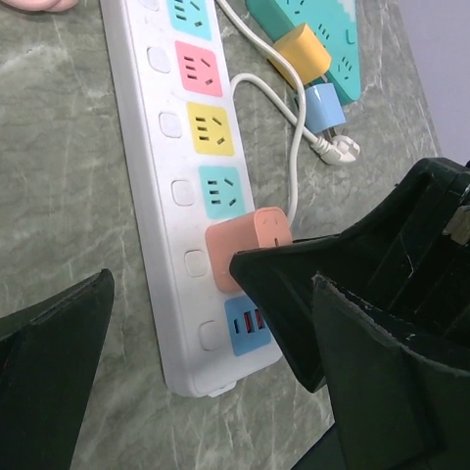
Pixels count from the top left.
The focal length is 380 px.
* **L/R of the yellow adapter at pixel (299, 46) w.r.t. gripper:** Right.
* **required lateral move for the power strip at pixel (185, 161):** Left.
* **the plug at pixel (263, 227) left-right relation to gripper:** Right.
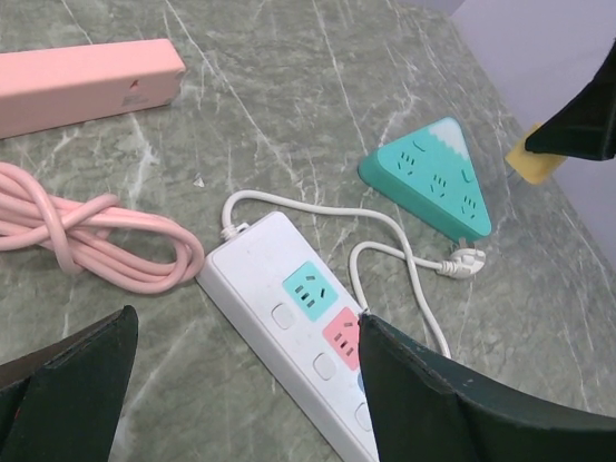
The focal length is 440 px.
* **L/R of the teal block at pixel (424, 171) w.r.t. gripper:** Right.
